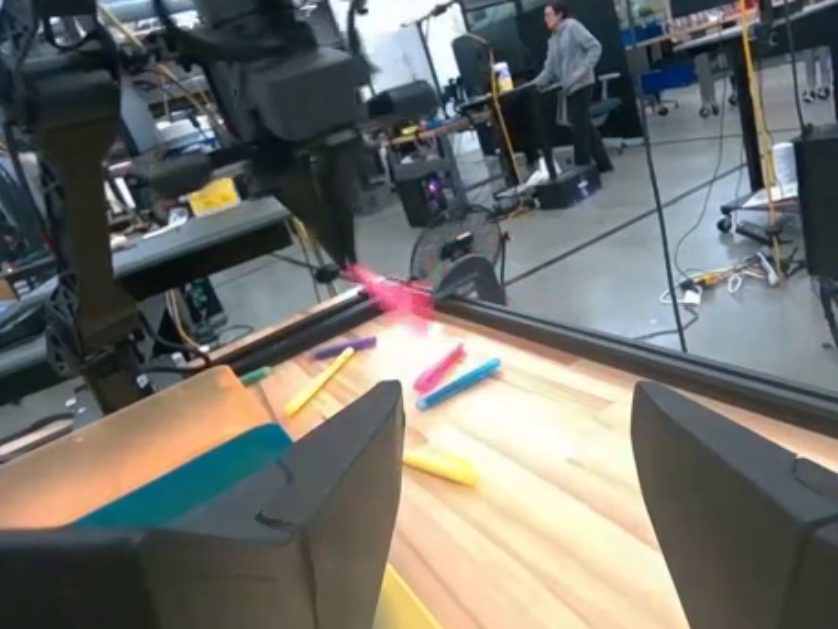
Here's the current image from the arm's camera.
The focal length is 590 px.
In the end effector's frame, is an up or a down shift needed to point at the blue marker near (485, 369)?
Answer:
down
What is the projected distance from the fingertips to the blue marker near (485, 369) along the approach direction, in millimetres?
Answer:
398
